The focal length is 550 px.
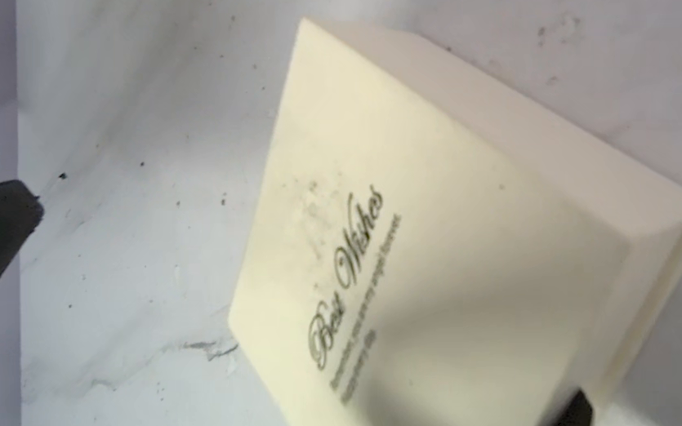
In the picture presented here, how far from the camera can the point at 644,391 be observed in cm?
10.2

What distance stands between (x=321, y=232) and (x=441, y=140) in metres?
0.04

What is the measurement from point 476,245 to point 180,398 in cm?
22.4

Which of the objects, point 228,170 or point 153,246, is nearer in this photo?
point 228,170

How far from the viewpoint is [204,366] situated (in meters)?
0.25

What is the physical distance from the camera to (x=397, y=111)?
3.79 inches

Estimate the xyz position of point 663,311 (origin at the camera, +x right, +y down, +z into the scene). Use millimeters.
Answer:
(60, 17, 97)

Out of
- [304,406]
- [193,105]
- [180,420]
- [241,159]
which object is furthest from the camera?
[180,420]

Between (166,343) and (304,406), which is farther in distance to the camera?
(166,343)

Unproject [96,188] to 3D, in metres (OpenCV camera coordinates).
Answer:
(-0.145, -0.016, 0.352)

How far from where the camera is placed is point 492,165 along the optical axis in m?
0.08

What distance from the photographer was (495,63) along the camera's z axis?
0.12 meters

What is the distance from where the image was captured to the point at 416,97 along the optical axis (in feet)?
0.30

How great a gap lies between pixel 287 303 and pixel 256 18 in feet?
0.35

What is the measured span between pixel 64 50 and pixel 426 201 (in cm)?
37.7

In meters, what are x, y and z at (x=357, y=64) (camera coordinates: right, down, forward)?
(0.004, -0.027, 0.103)

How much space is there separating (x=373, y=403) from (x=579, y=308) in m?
0.05

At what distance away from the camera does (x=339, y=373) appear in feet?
0.38

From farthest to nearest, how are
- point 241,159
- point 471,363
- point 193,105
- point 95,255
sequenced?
point 95,255 → point 193,105 → point 241,159 → point 471,363

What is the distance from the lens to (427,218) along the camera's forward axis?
0.09 metres

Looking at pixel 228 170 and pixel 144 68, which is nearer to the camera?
pixel 228 170

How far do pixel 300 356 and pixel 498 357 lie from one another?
5.2 centimetres

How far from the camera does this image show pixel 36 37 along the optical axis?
0.46 metres
